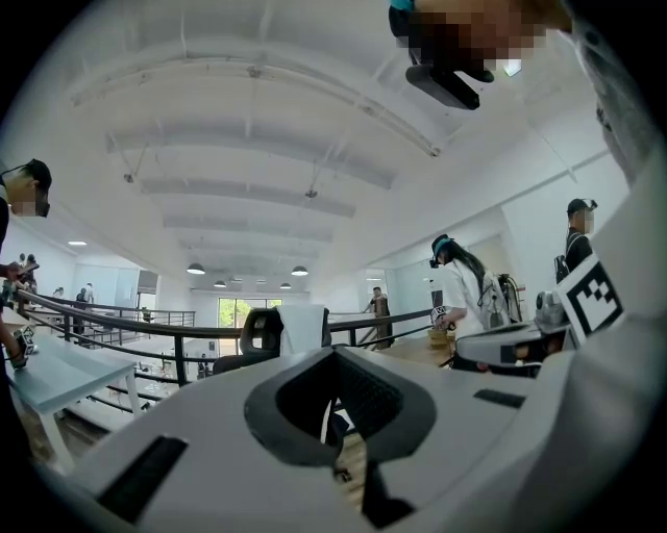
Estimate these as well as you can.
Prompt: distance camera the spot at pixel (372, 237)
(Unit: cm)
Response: The camera sees the spot at pixel (372, 237) at a depth of 366.4 cm.

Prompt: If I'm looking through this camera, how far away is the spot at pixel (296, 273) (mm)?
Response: The spot at pixel (296, 273) has a depth from the camera of 4906 mm.

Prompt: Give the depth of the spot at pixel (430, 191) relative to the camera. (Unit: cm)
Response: In this image, the depth of the spot at pixel (430, 191) is roughly 224.7 cm.

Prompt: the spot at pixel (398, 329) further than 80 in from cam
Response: yes

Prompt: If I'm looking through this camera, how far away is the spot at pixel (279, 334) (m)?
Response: The spot at pixel (279, 334) sits 0.516 m from the camera.

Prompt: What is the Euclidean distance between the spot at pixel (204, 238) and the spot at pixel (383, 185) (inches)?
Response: The direct distance between the spot at pixel (204, 238) and the spot at pixel (383, 185) works out to 219.3 in.

